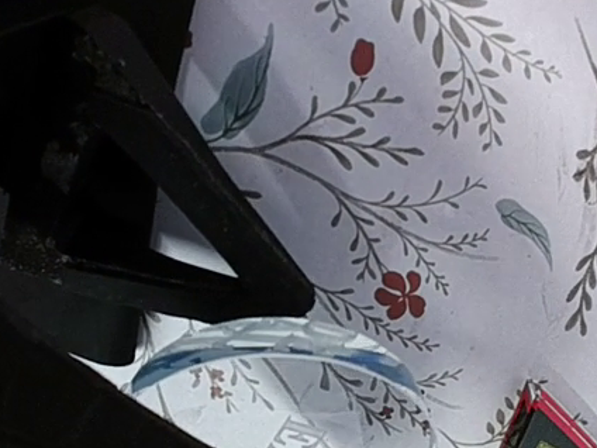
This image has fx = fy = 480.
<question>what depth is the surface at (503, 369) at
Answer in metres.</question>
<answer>0.13 m or so.</answer>
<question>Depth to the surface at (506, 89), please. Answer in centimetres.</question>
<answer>Close to 11 cm.</answer>
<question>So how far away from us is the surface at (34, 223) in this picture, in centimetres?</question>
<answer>That's 10 cm.</answer>
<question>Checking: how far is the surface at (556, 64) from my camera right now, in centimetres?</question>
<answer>Roughly 11 cm from the viewpoint.</answer>
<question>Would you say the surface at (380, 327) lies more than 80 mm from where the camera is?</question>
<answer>yep</answer>
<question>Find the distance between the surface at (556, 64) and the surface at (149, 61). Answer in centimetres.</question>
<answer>About 10 cm, straight-line.</answer>
